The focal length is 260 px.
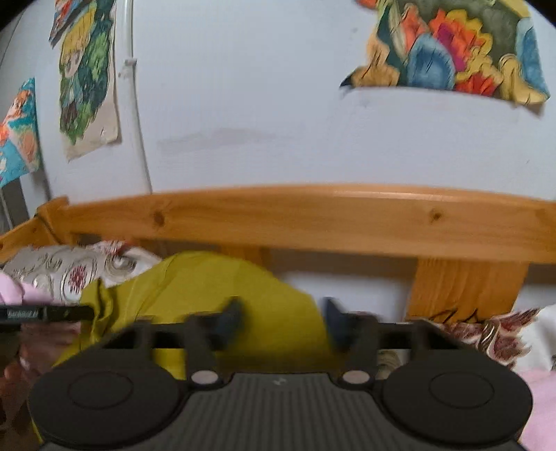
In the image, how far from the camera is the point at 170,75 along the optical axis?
270 millimetres

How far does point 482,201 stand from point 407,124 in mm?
106

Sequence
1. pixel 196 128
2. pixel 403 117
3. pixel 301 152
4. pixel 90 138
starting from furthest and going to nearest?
1. pixel 90 138
2. pixel 196 128
3. pixel 301 152
4. pixel 403 117

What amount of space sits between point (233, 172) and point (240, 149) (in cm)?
3.1

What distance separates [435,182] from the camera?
223mm

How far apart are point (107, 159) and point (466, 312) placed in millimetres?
569

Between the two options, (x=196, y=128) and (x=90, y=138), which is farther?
(x=90, y=138)

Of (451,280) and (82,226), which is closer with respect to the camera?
(451,280)

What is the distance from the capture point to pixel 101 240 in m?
0.353

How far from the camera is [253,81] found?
24.5 centimetres

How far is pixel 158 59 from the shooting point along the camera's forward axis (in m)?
0.264

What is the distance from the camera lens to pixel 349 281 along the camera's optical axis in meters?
0.259

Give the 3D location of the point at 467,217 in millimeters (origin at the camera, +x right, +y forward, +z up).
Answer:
(143, 163, 18)

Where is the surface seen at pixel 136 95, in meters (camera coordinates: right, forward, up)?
(-0.223, 0.299, 0.220)

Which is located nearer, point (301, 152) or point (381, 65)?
point (381, 65)

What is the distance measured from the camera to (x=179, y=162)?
323 millimetres

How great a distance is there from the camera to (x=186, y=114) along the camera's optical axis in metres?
0.289

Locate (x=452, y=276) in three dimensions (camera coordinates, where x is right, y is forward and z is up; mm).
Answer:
(147, 187, -31)

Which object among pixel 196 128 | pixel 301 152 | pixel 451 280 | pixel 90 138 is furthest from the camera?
pixel 90 138

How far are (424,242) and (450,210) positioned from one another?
3.4 cm

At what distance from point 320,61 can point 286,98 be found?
2.17 inches

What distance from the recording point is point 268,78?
9.38 inches

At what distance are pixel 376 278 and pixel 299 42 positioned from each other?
0.842 ft
